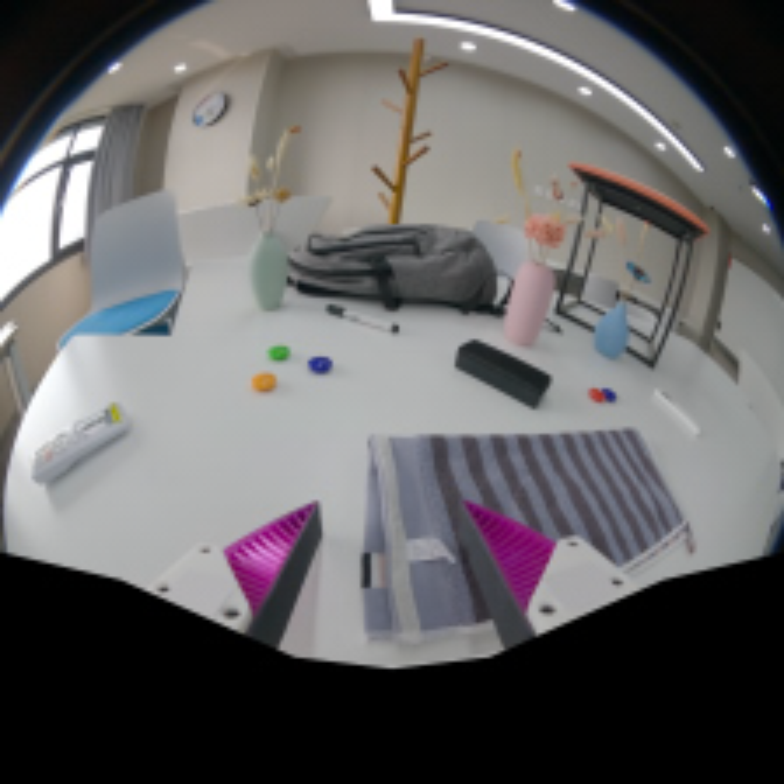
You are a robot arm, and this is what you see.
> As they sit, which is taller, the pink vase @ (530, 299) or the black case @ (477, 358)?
The pink vase.
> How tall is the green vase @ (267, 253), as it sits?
Approx. 13.3 centimeters.
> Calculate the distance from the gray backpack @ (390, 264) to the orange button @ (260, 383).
Approx. 35.7 centimeters.
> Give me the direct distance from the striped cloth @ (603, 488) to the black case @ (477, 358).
Approx. 22.5 centimeters.
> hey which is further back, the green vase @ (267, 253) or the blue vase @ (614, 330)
The blue vase.
